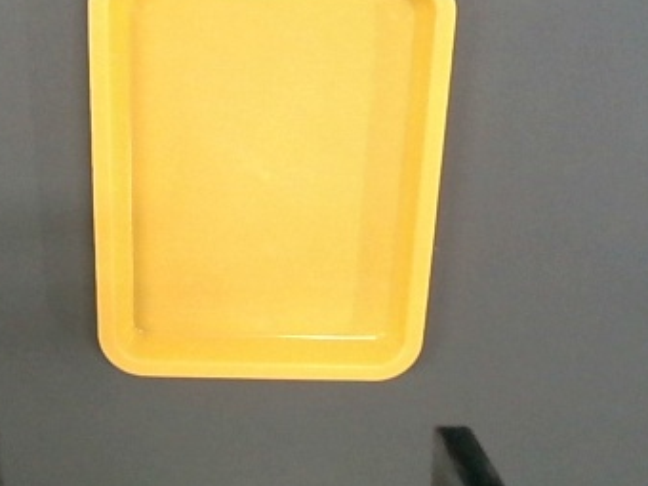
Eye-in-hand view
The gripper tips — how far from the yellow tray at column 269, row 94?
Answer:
433 millimeters
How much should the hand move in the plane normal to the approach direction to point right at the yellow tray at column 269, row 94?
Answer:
29 millimeters to the right; 88 millimeters up
